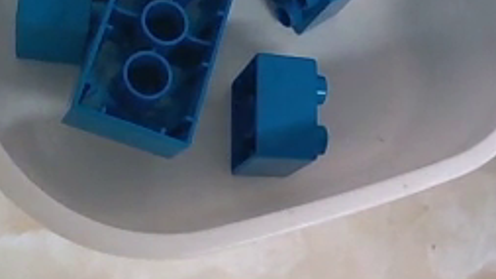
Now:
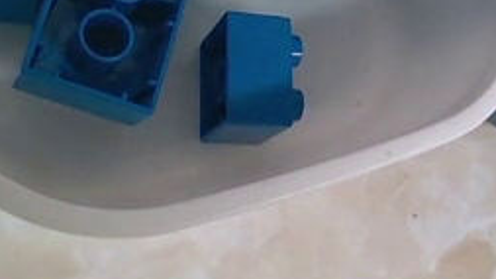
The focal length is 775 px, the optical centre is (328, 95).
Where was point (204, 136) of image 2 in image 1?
[235, 169]
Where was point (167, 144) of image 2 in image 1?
[201, 175]
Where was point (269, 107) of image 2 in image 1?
[295, 142]
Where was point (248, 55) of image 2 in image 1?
[276, 94]
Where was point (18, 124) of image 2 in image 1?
[64, 156]
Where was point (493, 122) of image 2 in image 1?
out of view
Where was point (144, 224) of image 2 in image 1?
[180, 247]
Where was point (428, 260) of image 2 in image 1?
out of view
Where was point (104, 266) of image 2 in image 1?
out of view
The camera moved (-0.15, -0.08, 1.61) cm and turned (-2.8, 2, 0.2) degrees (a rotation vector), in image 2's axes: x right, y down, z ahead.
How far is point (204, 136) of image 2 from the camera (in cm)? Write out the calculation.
Match in image 1: (235, 169)
Lens distortion: small
Without the rotation = (235, 169) rotated by (2.8, -2, -0.2) degrees = (208, 132)
Parallax in x = 208 - 204 = 4 px, too small to triangulate
Depth by eye ≈ 22.7 cm
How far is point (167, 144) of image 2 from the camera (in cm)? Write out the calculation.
Match in image 1: (201, 175)
Lens distortion: small
Without the rotation = (201, 175) rotated by (2.8, -2, -0.2) degrees = (174, 138)
Parallax in x = 174 - 167 = 7 px, too small to triangulate
Depth by eye ≈ 23.0 cm
